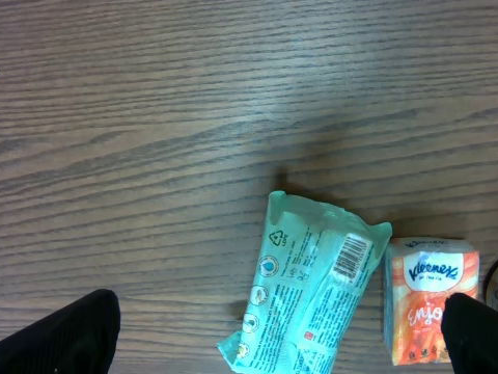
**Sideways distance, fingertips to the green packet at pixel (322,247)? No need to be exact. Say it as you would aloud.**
right: two centimetres

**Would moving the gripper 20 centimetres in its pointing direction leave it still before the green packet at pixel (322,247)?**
no

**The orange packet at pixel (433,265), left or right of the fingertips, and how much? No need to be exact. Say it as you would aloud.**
right: nine centimetres

